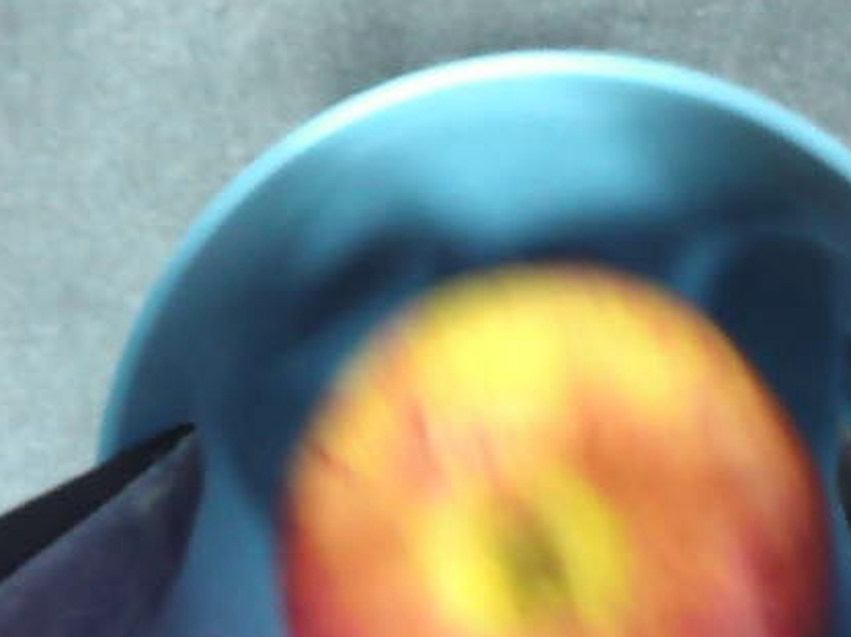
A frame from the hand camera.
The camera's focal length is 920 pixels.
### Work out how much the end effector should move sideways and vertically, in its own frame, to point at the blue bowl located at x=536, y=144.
Move 1 mm right and 40 mm up.

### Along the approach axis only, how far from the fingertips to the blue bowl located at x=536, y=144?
Close to 20 mm.

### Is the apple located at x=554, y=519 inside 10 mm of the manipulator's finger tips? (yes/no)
no

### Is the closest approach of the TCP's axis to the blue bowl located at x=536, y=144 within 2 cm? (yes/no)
no

